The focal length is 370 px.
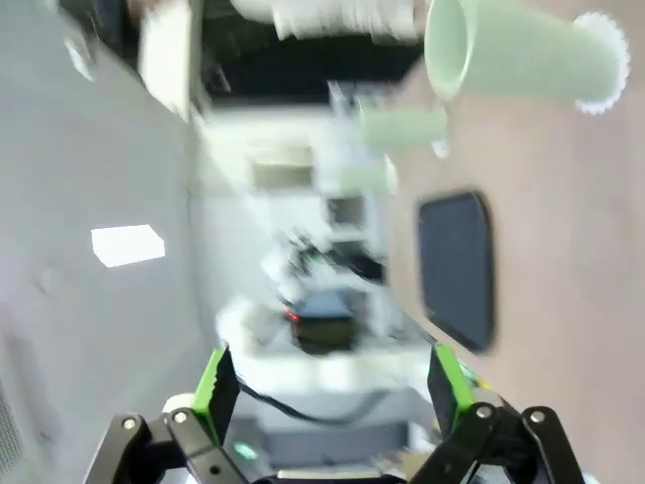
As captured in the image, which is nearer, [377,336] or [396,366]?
[396,366]

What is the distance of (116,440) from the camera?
0.080 metres

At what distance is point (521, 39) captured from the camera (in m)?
0.193

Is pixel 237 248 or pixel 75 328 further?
pixel 237 248

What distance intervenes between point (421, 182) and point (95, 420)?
2.251 meters

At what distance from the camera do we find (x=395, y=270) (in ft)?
3.769

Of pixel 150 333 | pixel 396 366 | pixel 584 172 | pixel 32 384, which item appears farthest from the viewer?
pixel 150 333

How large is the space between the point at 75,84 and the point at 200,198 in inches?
102.16

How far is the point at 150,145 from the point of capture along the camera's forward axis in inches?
117.30

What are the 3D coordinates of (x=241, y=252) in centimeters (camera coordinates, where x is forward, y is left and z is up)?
(437.3, 102.6, -0.6)

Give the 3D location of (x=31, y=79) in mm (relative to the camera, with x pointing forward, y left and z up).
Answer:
(1331, 1576, 927)

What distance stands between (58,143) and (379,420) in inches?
177.79

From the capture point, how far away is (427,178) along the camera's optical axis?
757 millimetres

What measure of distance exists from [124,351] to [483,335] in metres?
2.537

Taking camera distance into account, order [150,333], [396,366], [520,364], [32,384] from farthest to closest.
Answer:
[150,333] → [32,384] → [396,366] → [520,364]

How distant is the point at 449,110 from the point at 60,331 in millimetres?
2100

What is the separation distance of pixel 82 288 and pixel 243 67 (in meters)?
1.759

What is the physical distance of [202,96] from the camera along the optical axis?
3.978 metres

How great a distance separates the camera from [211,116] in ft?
14.255

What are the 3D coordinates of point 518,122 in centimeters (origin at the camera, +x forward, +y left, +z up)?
(39.1, -23.9, 16.1)

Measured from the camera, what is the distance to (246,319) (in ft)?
3.848

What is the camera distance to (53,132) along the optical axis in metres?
1.611

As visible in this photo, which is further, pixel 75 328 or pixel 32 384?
pixel 75 328
